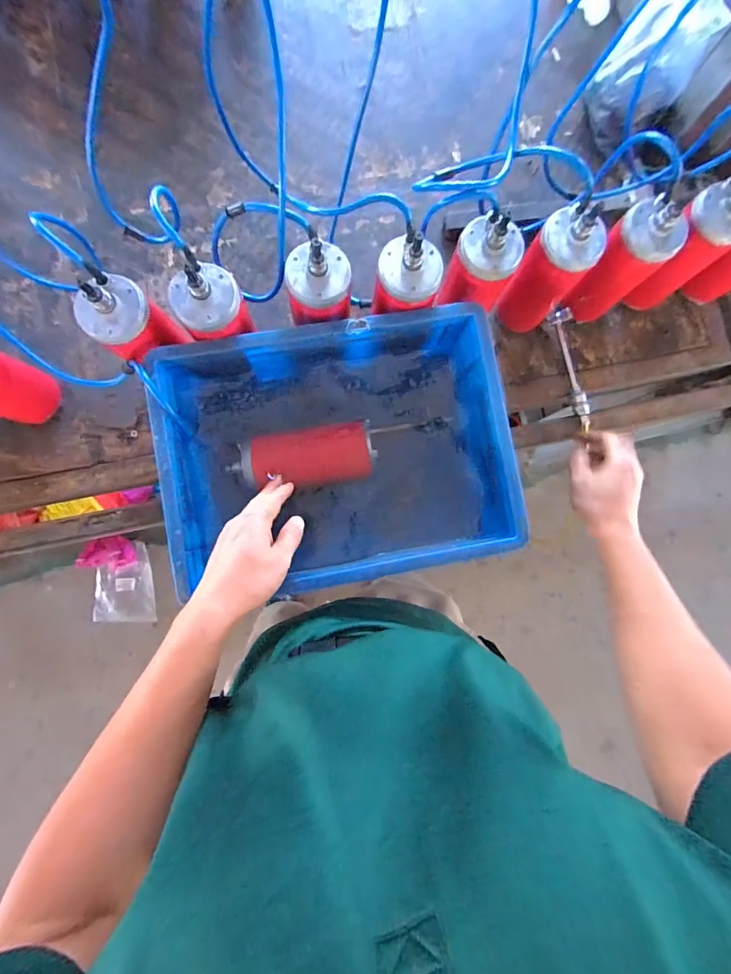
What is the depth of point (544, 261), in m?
0.517
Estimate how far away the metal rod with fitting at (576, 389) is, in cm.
63.1
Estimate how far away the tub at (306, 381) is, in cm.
53.4
